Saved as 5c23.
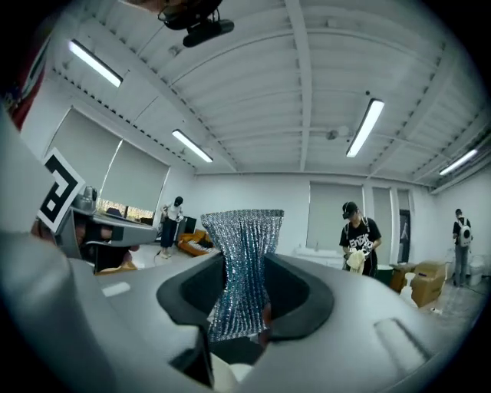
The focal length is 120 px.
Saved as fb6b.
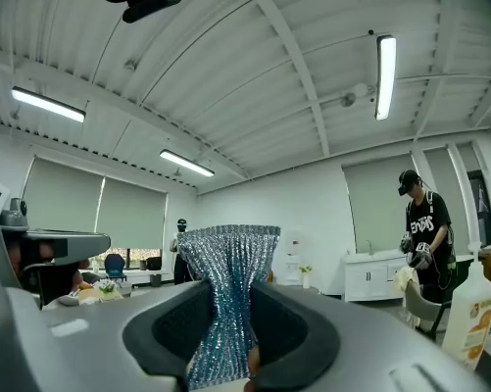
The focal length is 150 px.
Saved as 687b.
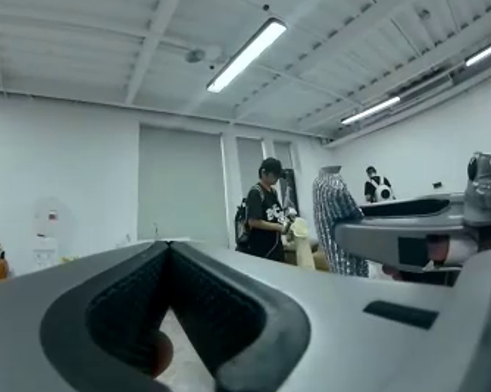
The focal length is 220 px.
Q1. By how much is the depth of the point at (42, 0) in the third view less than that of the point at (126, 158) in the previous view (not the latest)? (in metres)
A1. 1.82 meters

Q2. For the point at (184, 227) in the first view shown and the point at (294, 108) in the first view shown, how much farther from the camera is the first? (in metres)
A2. 1.92 meters

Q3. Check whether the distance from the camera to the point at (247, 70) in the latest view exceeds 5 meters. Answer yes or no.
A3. no

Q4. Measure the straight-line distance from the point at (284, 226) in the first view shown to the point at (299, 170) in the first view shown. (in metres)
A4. 1.48 meters

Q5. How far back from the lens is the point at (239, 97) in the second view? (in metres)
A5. 1.72 meters

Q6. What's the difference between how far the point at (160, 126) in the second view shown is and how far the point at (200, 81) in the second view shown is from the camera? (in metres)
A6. 0.39 meters

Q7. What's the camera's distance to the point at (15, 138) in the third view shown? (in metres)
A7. 1.69 meters

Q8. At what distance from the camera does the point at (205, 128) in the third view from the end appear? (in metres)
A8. 2.06 meters

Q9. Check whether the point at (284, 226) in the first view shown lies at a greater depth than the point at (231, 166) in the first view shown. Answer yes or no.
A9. no

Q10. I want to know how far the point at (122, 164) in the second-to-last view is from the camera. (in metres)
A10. 2.74 meters

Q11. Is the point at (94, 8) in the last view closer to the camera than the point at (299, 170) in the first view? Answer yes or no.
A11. yes

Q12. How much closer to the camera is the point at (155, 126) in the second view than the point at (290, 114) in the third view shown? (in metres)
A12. 2.51 meters

